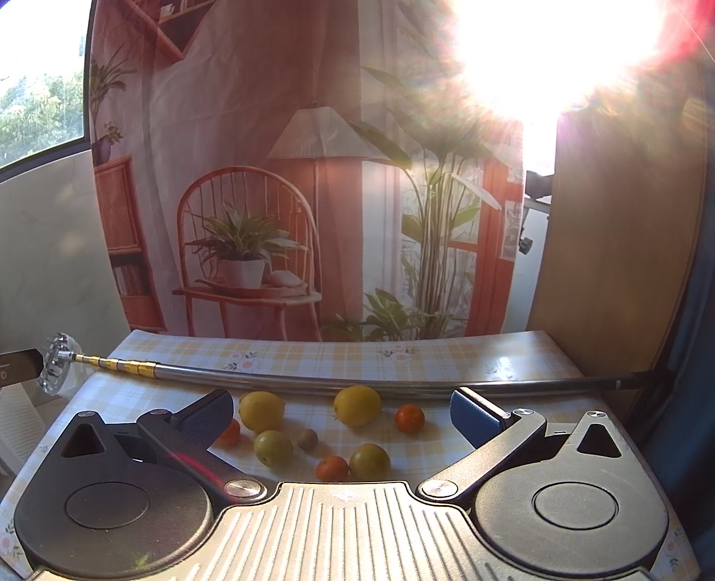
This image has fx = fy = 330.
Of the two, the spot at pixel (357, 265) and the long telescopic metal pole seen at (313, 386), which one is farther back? the spot at pixel (357, 265)
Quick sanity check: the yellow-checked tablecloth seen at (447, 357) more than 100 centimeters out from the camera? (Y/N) N
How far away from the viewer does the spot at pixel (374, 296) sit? ~86.9 centimeters
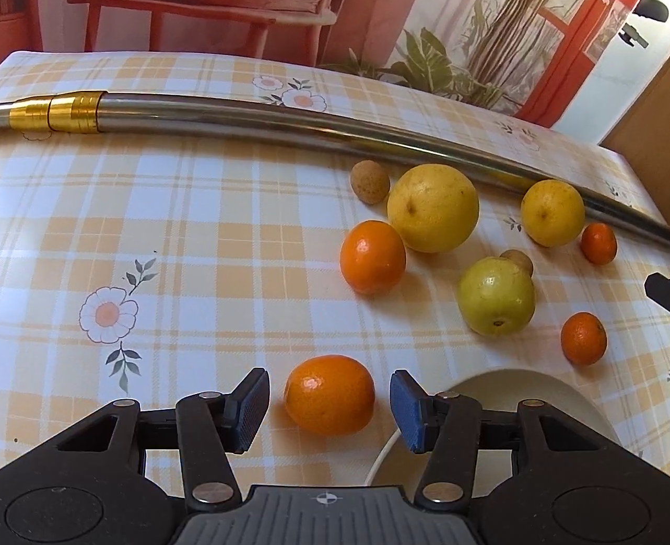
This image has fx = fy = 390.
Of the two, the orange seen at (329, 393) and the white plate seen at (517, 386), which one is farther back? the white plate
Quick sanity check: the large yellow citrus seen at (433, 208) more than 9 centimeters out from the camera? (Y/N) Y
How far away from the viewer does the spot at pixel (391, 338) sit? ~21.0 centimeters
